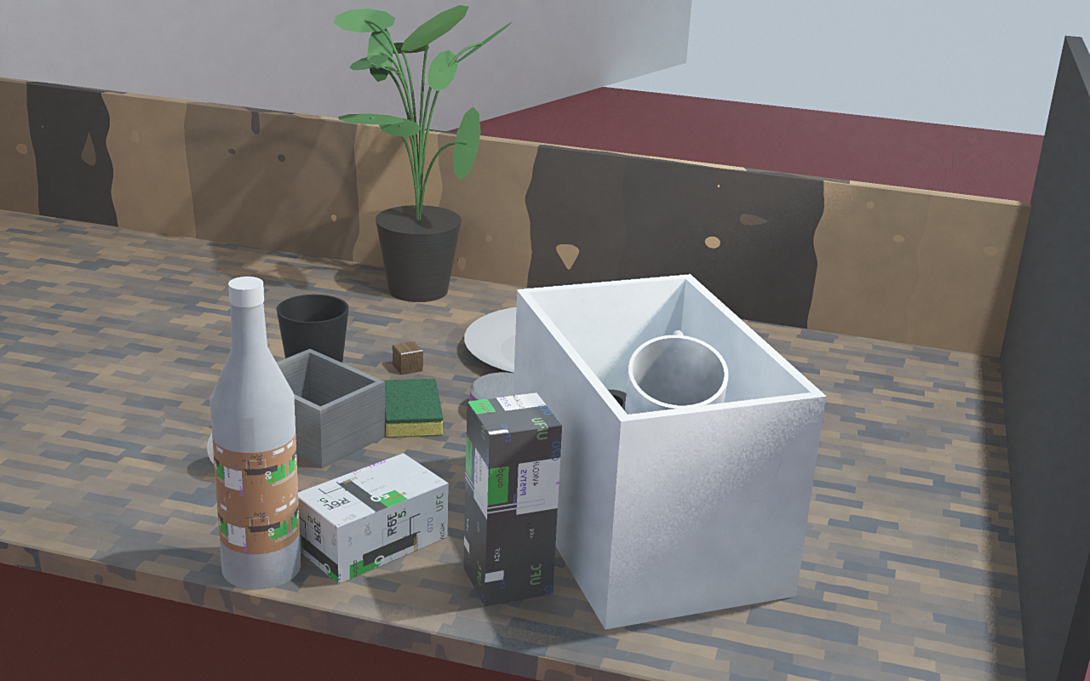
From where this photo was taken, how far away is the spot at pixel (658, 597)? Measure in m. 1.23
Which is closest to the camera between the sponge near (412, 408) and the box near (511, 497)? box
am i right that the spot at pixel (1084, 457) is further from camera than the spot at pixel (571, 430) no
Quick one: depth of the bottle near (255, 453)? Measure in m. 1.20
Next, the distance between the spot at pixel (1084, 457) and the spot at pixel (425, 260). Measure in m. 1.02
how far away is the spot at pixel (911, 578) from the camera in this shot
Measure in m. 1.33
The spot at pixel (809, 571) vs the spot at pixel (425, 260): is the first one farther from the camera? no
